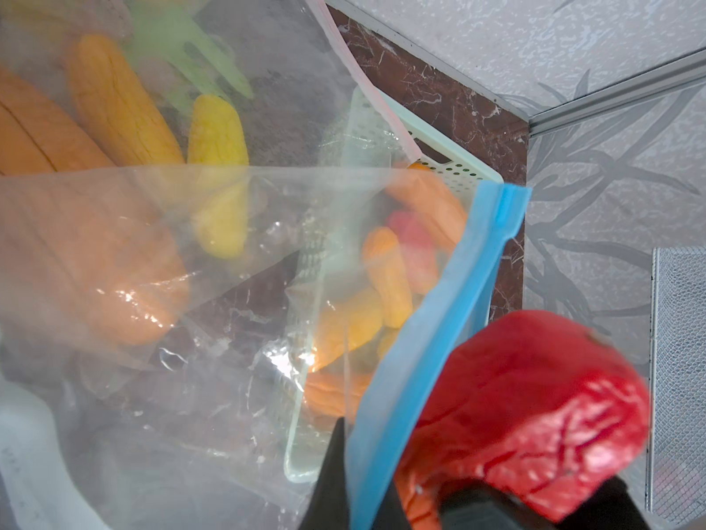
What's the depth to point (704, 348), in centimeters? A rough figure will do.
44 centimeters from the camera.
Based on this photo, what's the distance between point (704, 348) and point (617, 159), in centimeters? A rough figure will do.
About 32 centimeters.
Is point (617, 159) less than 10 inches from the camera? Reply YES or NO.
NO
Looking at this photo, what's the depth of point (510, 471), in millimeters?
74 millimeters.
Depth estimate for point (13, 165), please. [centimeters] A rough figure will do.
I'd estimate 14 centimeters.
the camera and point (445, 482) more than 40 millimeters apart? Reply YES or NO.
YES
